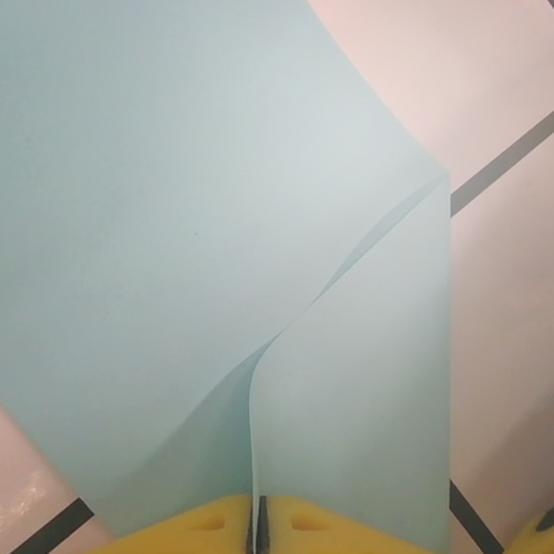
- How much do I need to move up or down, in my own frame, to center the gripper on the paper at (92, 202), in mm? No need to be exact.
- Looks like 50 mm up.
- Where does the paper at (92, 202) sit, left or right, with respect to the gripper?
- From what I can see, left.
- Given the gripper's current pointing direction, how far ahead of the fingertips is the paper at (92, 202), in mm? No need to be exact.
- 27 mm along the approach axis.
